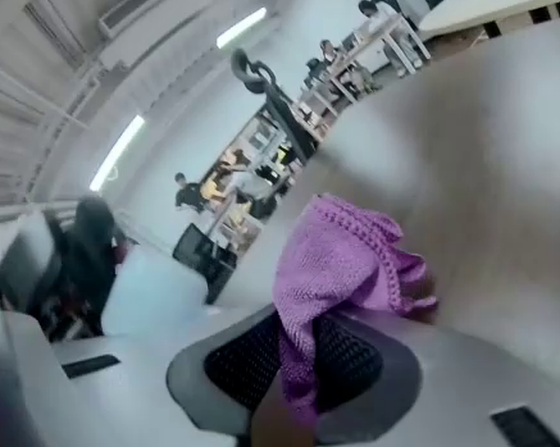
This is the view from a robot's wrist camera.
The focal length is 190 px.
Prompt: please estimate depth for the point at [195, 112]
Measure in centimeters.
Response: 329.2 cm

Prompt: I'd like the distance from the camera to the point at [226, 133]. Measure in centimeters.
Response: 354.2 cm

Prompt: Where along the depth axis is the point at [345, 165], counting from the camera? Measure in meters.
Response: 0.335 m

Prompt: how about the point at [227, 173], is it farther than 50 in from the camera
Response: yep

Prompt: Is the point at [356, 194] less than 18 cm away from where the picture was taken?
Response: nope

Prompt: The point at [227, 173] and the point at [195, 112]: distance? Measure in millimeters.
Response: 1675 mm

